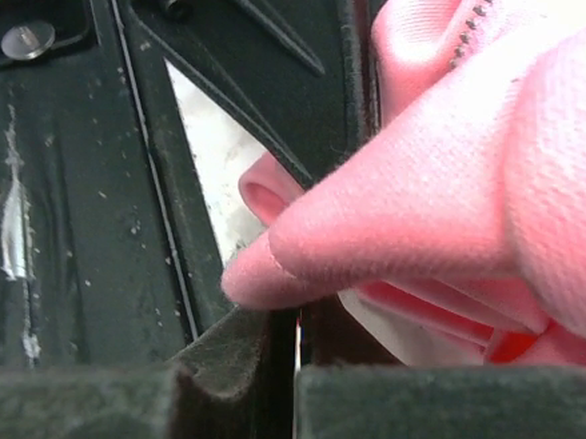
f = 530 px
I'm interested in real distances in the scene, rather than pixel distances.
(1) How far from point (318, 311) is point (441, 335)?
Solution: roughly 10.7 centimeters
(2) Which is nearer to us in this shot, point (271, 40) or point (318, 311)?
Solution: point (318, 311)
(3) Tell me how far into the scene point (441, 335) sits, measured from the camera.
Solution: roughly 19.6 centimeters
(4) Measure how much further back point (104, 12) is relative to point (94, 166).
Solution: roughly 5.1 centimeters
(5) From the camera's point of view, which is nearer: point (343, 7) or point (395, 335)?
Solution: point (343, 7)
